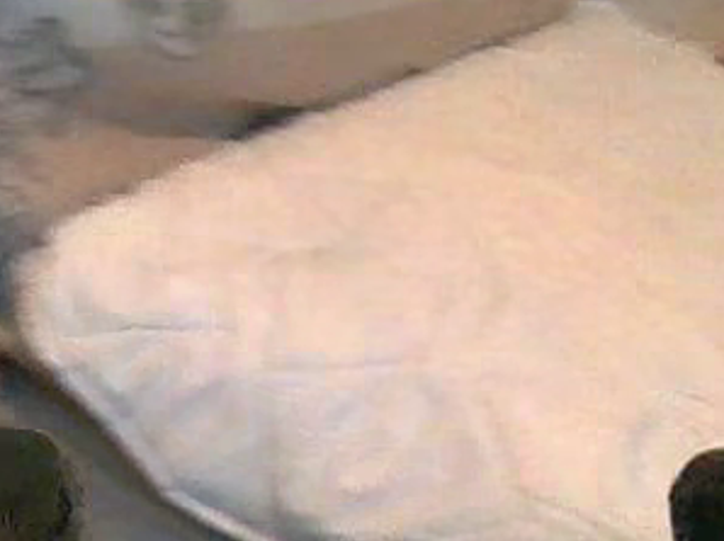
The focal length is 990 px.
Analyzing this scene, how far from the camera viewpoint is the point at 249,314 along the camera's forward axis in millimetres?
545

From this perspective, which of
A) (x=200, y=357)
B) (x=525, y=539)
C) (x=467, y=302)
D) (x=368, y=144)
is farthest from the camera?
(x=368, y=144)

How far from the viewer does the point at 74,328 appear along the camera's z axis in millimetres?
517

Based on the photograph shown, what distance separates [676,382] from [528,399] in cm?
10.6

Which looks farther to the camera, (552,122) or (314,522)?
(552,122)

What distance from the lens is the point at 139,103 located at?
648 mm

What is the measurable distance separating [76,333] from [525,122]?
0.538 metres

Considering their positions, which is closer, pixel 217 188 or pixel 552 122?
pixel 217 188

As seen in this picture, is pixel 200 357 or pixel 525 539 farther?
pixel 200 357

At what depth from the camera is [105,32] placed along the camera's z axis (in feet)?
1.997

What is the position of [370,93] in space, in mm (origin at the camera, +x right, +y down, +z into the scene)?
(6, -155, 906)

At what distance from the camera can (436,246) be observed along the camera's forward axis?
2.187ft

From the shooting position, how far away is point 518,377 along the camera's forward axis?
0.550m

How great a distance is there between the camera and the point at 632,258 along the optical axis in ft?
2.383

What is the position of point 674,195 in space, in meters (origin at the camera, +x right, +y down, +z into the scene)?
(0.260, -0.060, 0.859)

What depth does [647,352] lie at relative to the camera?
60.7 cm

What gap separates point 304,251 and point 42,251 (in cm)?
15.8

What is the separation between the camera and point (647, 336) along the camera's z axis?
0.625m

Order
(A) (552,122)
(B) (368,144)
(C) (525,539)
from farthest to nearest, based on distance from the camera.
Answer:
(A) (552,122)
(B) (368,144)
(C) (525,539)

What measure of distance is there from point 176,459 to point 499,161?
0.448 m

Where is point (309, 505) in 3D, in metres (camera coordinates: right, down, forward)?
(-0.025, 0.113, 0.463)

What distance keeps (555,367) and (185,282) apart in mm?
214

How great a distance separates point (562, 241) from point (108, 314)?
0.345 meters
